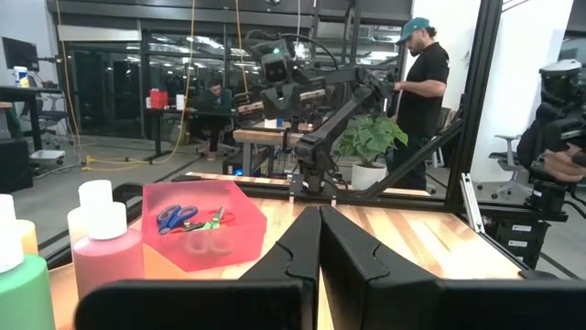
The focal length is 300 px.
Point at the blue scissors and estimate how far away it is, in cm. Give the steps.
Pixel: (174, 215)
Edges: (158, 224), (195, 207)
Apparent span = sqrt((195 - 158)^2 + (224 - 207)^2) = 41 px
Actual span: about 7.7 cm
Distance from the camera = focal length * actual span / apparent span = 300 * 7.7 / 41 = 56.3 cm
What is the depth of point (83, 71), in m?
4.29
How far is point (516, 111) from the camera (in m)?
3.30
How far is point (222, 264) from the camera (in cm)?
45.9
